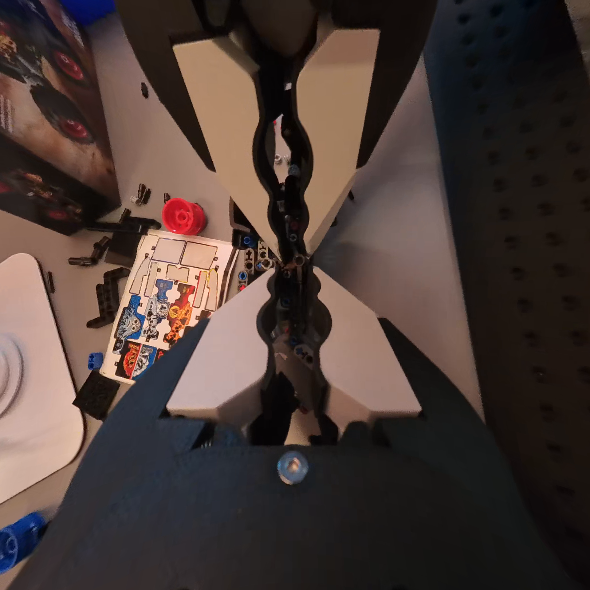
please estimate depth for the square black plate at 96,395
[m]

Close to 0.222 m.

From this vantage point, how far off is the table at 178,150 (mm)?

I'd estimate 258 mm.

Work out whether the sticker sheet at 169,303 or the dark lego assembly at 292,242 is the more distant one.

The sticker sheet, it's more distant.

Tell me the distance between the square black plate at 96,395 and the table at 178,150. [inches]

Around 9.9 in, point to point.

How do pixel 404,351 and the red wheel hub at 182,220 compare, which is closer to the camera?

Pixel 404,351 is nearer the lens.

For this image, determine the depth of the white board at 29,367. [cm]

Somewhere near 24.0 cm.

